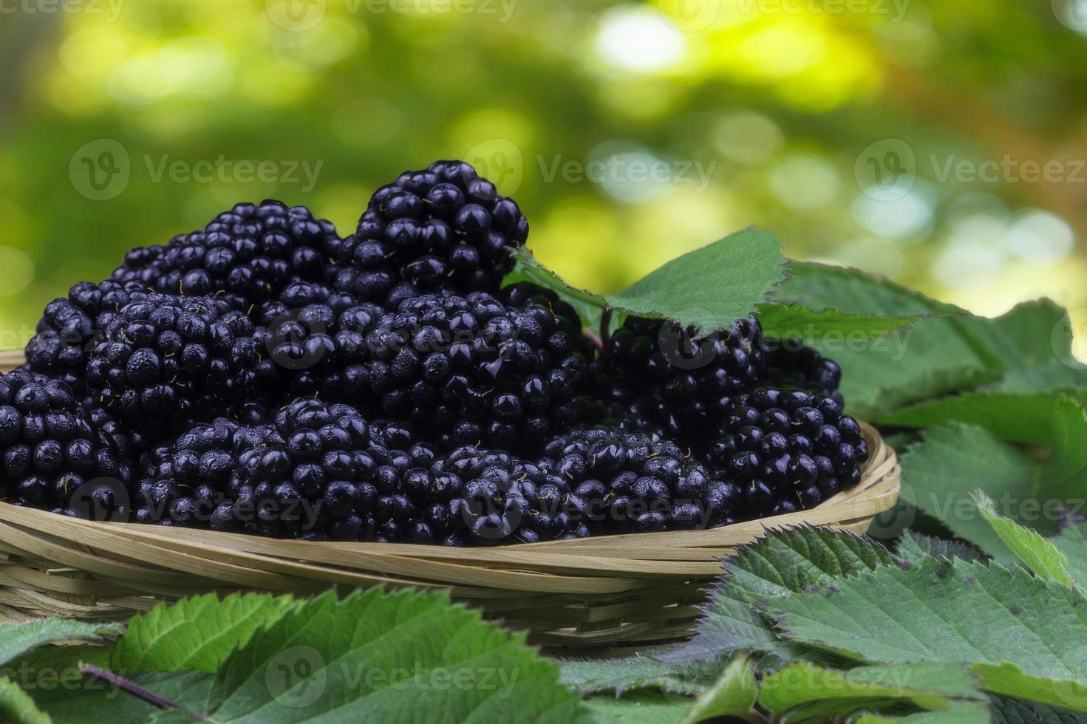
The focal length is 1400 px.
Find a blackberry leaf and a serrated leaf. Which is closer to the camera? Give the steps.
Blackberry leaf: at (772, 584), depth ≈ 17.9 cm
Serrated leaf: at (383, 668), depth ≈ 15.5 cm
Compare the depths: 15.5 < 17.9
Closer to the camera: serrated leaf
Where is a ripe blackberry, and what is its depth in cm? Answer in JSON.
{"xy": [478, 369], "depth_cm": 20.0}
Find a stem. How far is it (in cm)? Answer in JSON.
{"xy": [137, 691], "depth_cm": 15.7}
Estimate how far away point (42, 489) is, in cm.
19.1
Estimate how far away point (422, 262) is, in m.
0.217
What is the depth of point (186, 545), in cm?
17.0
